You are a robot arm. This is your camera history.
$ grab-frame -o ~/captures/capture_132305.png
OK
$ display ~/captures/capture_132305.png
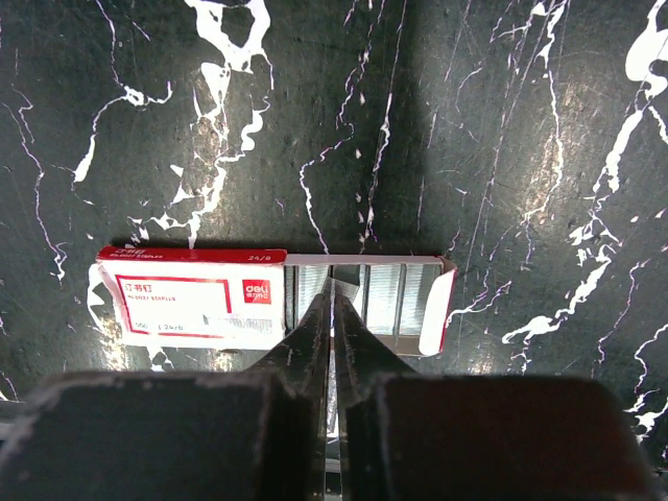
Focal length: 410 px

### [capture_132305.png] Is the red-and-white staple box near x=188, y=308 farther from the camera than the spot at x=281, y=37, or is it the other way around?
the red-and-white staple box near x=188, y=308

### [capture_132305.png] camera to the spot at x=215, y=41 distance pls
121 mm

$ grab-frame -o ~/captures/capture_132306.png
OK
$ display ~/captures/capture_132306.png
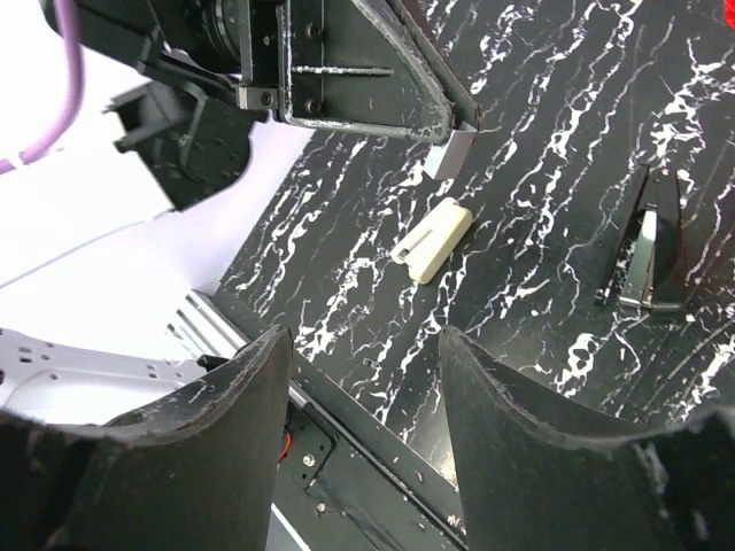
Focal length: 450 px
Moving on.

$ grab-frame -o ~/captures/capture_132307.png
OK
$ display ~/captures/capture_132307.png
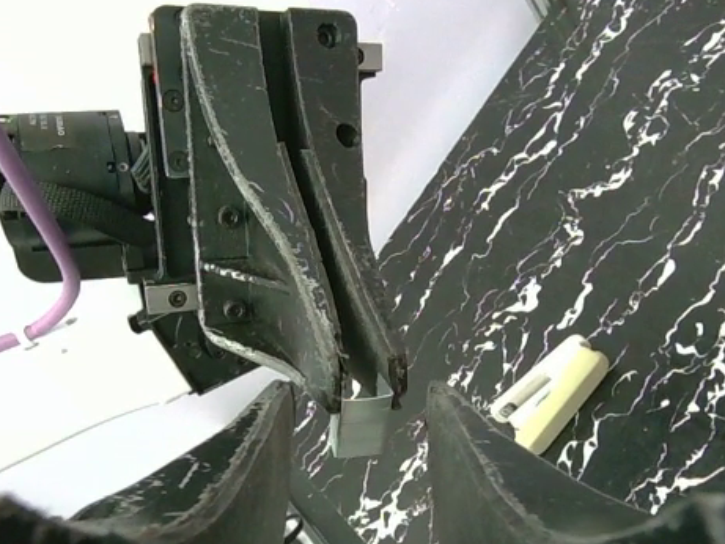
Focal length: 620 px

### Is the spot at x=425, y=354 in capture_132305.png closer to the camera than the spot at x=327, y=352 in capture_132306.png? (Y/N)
Y

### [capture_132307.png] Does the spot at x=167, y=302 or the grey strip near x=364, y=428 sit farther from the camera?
the spot at x=167, y=302

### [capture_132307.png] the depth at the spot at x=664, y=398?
479 mm

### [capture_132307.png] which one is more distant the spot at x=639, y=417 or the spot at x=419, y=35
the spot at x=419, y=35

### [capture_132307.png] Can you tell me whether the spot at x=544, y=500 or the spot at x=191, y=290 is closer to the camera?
the spot at x=544, y=500

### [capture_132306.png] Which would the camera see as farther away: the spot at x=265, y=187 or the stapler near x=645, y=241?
the spot at x=265, y=187

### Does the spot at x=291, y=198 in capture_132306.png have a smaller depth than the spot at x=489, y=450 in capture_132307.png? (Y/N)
N

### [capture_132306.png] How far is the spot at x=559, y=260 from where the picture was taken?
479 mm

